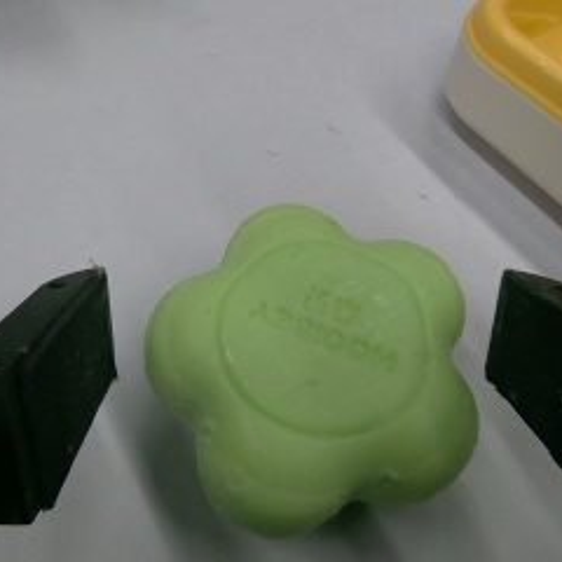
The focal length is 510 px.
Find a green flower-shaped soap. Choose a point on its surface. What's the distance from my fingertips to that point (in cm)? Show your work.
Where the fingertips would meet: at (297, 310), depth ≈ 11.2 cm
Green flower-shaped soap: at (314, 364), depth ≈ 8.7 cm
Forward = object depth - fingertip depth = 8.7 - 11.2 = -2.5 cm
Right of the fingertips ≈ 0.1 cm
Down from the fingertips ≈ 0.8 cm
Straight-line distance = √(forward² + right² + down²) = √((-2.5)² + 0.1² + 0.8²) = 2.6 cm
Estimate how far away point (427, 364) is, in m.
0.089
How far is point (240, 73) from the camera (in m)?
0.174
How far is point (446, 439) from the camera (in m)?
0.085
